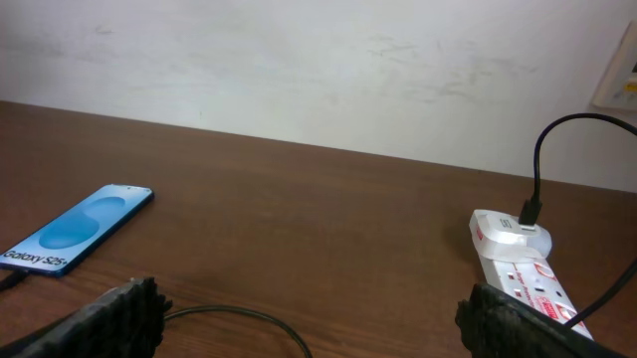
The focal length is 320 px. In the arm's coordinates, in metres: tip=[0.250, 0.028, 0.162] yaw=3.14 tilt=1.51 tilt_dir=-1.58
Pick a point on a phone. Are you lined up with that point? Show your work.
Phone: at (50, 253)
Going straight down, the gripper lands: below the picture
Error right in the picture ≈ -0.260 m
Error up in the picture ≈ 0.182 m
Picture right, in the arm's axes = (cos(yaw), sin(yaw)) = (cos(3.14), sin(3.14)) = (-1.000, 0.002)
Picture up, in the arm's axes = (-sin(yaw), cos(yaw)) = (-0.002, -1.000)
Move = error right * picture right + error up * picture up = -0.260 * (-1.000, 0.002) + 0.182 * (-0.002, -1.000) = (0.260, -0.183) m
Goal = tip + move = (0.250, 0.028) + (0.260, -0.183) = (0.510, -0.155) m
Distance to move = sqrt(0.260^2 + (-0.183)^2) = 0.318 m
Lined up (within 0.02 m)? 0.318 >= 0.02, so no
